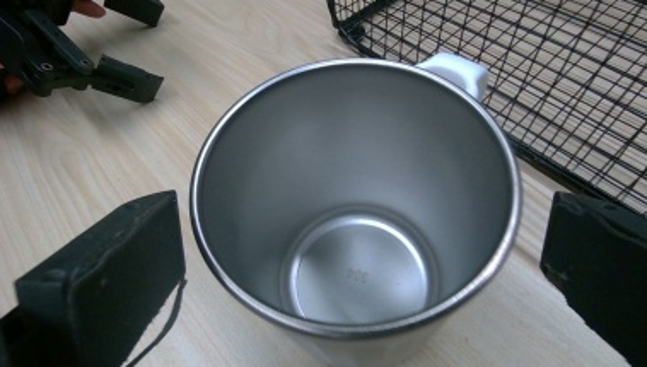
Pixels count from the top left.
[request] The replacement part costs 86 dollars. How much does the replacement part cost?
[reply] The replacement part costs 86 dollars.
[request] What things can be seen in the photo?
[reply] There is a metal-lined mug, a black wire basket, and some black gripper parts, with a bit of a hand at the edge.
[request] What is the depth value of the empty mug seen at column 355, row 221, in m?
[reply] 0.182
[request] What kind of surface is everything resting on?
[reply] A light wood-grain surface.
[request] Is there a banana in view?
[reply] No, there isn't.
